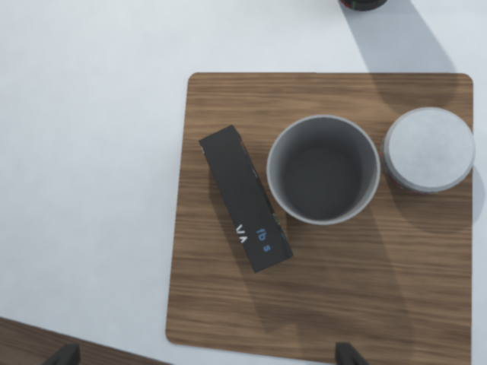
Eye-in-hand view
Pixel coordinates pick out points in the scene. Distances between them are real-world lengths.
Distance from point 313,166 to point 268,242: 10 cm
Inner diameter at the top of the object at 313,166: 9 cm
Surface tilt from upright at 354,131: 3 deg
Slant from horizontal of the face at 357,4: 90 deg
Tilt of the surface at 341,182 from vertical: 90 deg
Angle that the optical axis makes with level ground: 78 deg
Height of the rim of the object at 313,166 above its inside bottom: 10 cm
